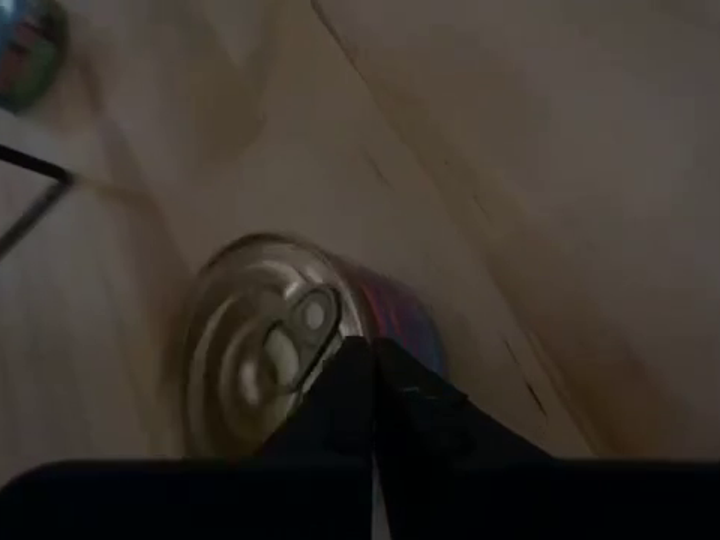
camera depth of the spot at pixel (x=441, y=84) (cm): 18
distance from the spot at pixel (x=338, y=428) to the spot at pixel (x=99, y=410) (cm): 21
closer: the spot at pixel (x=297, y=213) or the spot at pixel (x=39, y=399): spot at pixel (x=297, y=213)
